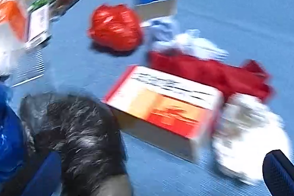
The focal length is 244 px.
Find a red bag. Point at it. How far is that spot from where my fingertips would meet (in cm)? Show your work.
Where the fingertips would meet: pixel (161, 144), depth ≈ 12.9 cm
Red bag: pixel (114, 27), depth ≈ 28.2 cm
Ahead = object depth - fingertip depth = 28.2 - 12.9 = 15.3 cm
Right of the fingertips ≈ -5.5 cm
Down from the fingertips ≈ -9.7 cm
Distance = √(ahead² + right² + down²) = √(15.3² + (-5.5)² + (-9.7)²) = 18.9 cm
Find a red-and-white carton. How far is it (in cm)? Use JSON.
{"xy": [165, 111], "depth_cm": 17.6}
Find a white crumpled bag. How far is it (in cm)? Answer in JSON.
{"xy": [247, 139], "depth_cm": 16.0}
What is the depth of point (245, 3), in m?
0.33
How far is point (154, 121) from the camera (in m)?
0.17
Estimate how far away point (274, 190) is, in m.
0.09
